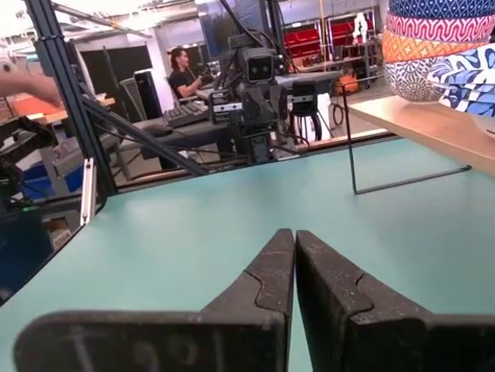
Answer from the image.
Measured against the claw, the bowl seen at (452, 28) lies right.
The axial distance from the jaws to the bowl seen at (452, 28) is 30.1 centimetres.
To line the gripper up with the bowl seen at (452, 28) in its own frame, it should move 19.4 centimetres right and 8.7 centimetres up.
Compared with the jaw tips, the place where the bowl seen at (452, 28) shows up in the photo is higher.
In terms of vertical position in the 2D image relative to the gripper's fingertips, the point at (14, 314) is further down.
